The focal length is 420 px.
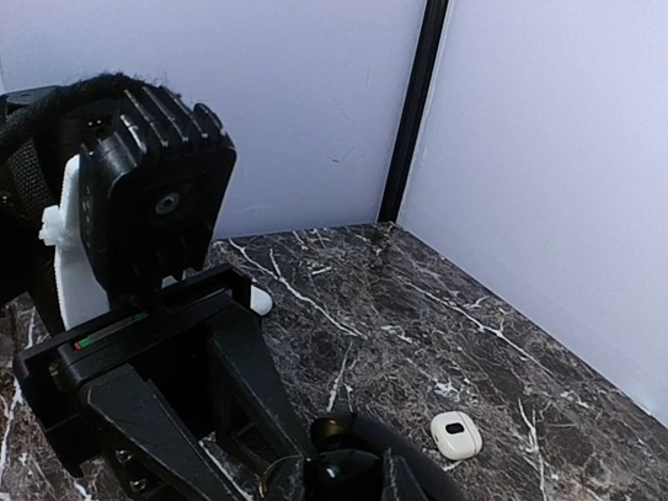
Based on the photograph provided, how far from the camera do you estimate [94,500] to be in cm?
25.1

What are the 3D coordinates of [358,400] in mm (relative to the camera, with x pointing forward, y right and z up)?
(410, 25, -153)

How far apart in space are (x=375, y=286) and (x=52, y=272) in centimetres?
49.0

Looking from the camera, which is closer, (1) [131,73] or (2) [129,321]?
(2) [129,321]

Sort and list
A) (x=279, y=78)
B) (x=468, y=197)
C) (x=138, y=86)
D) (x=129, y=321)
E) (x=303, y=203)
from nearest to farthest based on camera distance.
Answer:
(x=138, y=86) < (x=129, y=321) < (x=279, y=78) < (x=468, y=197) < (x=303, y=203)

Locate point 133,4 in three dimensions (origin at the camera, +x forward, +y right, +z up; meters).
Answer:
(0.467, -0.276, 0.338)

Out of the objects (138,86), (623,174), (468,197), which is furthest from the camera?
(468,197)

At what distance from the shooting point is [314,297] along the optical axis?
56.3cm

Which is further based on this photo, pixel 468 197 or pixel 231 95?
pixel 468 197

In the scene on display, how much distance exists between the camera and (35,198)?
146mm

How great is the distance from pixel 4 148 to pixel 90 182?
0.024 m

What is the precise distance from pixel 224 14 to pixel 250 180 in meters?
0.279

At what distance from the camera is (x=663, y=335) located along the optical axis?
1.466 feet

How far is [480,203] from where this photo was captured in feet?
2.328

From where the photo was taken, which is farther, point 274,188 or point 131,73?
point 274,188

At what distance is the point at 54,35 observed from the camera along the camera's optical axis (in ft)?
1.403

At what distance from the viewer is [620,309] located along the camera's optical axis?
1.653ft

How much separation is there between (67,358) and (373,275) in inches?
21.84

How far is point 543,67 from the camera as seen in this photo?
0.566m

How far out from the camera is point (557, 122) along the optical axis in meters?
0.561

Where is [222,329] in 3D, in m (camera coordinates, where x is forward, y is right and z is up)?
(0.143, -0.039, -0.027)

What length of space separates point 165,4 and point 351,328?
1.681ft

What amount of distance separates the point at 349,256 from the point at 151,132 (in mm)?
609
